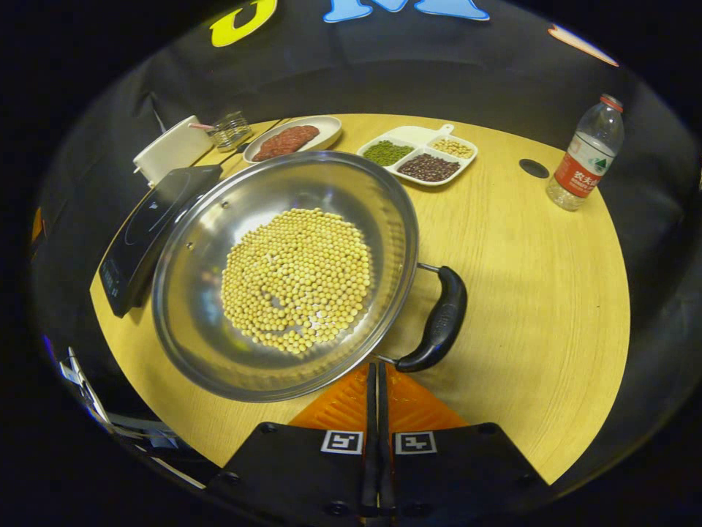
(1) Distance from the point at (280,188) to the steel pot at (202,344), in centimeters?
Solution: ~21.0 centimeters
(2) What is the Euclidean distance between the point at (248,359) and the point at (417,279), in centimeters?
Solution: ~17.7 centimeters
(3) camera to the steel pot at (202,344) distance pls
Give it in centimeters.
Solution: ~17.9 centimeters
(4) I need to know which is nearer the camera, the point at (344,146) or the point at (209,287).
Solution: The point at (209,287)
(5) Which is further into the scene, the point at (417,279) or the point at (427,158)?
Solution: The point at (427,158)
